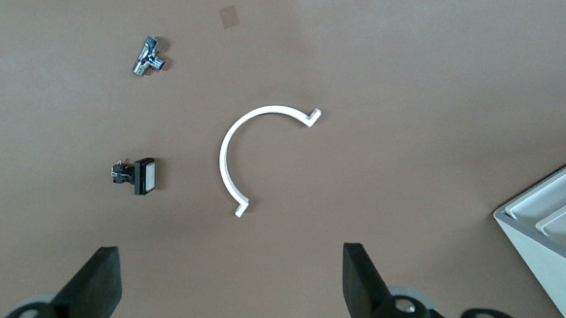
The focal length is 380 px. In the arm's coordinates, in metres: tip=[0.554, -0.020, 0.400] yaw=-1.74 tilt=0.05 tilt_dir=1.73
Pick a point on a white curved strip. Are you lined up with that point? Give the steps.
White curved strip: pixel (268, 110)
Spot straight below the gripper: (262, 124)
Offset right in the picture ≈ 0.010 m
Offset up in the picture ≈ 0.021 m
Picture right, in the arm's axes = (cos(yaw), sin(yaw)) = (cos(-1.74), sin(-1.74)) = (-0.168, -0.986)
Picture up, in the arm's axes = (-sin(yaw), cos(yaw)) = (0.986, -0.168)
Move = offset right * picture right + offset up * picture up = 0.010 * (-0.168, -0.986) + 0.021 * (0.986, -0.168) = (0.019, -0.013) m
Goal = tip + move = (0.554, -0.020) + (0.019, -0.013) = (0.573, -0.033) m
Distance to move = sqrt(0.019^2 + (-0.013)^2) = 0.023 m
Lined up (within 0.02 m)? 0.023 >= 0.02, so no
